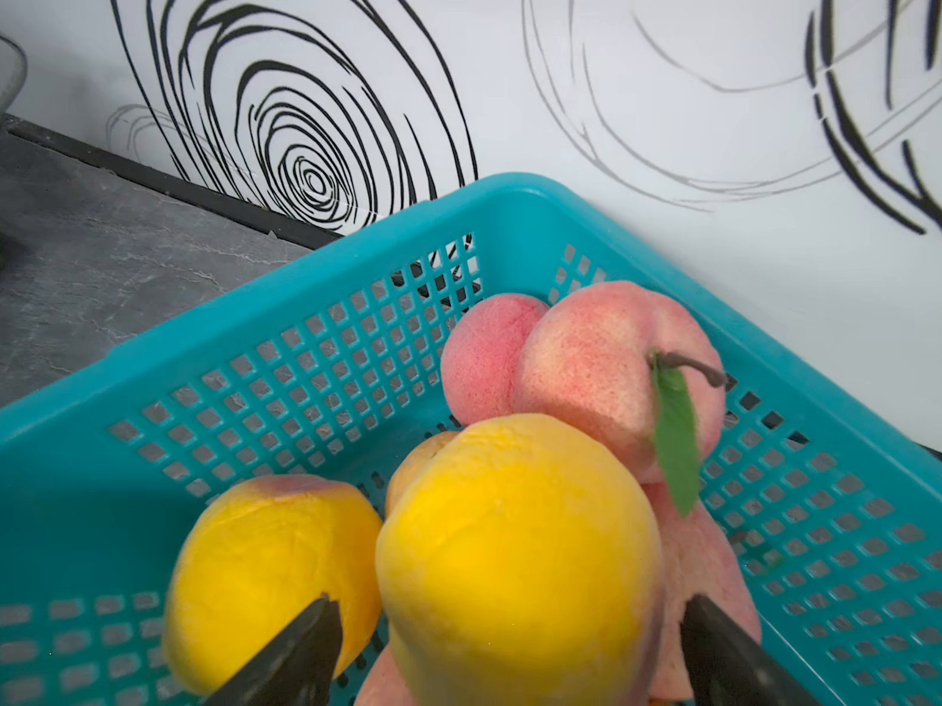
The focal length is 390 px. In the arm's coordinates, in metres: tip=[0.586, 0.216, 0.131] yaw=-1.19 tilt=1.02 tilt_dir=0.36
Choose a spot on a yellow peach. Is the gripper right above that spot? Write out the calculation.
Yellow peach: at (521, 538)
Going straight down, the gripper lands at: (513, 575)
Error right in the image ≈ 0.001 m
Error up in the image ≈ 0.005 m
Image right, in the arm's axes = (cos(yaw), sin(yaw)) = (cos(-1.19), sin(-1.19)) = (0.372, -0.928)
Image up, in the arm's axes = (-sin(yaw), cos(yaw)) = (0.928, 0.372)
Move = error right · image right + error up · image up = 0.001 · (0.372, -0.928) + 0.005 · (0.928, 0.372) = (0.005, 0.001) m
Target = tip + move = (0.586, 0.216) + (0.005, 0.001) = (0.591, 0.217) m
Distance to move = √(0.005² + 0.001²) = 0.005 m
Lined up (within 0.02 m)? 0.005 < 0.02, so yes
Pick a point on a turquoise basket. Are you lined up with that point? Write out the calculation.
Turquoise basket: at (264, 398)
Going straight down, the gripper lands at: (513, 575)
Error right in the image ≈ -0.107 m
Error up in the image ≈ 0.066 m
Image right, in the arm's axes = (cos(yaw), sin(yaw)) = (cos(-1.19), sin(-1.19)) = (0.372, -0.928)
Image up, in the arm's axes = (-sin(yaw), cos(yaw)) = (0.928, 0.372)
Move = error right · image right + error up · image up = -0.107 · (0.372, -0.928) + 0.066 · (0.928, 0.372) = (0.021, 0.124) m
Target = tip + move = (0.586, 0.216) + (0.021, 0.124) = (0.607, 0.340) m
Distance to move = √(0.021² + 0.124²) = 0.126 m
Lined up (within 0.02 m)? 0.126 ≥ 0.02, so no
